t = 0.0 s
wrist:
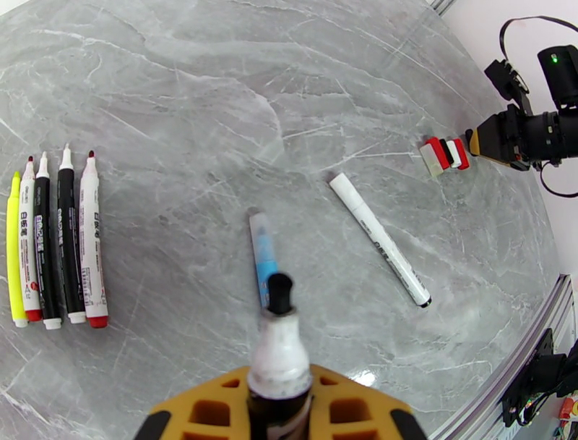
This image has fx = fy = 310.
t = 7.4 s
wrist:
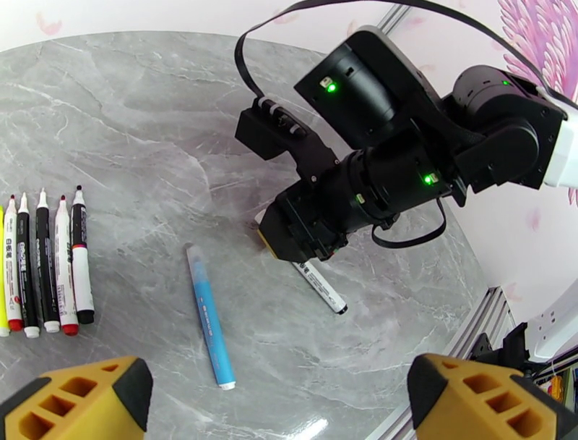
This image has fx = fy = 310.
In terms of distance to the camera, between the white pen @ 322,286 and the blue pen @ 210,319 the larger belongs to the white pen.
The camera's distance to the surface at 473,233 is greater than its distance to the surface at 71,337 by 445 mm.
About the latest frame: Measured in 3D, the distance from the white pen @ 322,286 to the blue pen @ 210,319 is 133 mm.
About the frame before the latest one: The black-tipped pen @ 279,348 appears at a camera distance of 57 mm.
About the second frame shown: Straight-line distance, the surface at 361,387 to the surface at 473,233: 537 mm.
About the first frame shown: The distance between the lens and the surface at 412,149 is 308 mm.
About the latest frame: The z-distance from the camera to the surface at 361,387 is 296 mm.
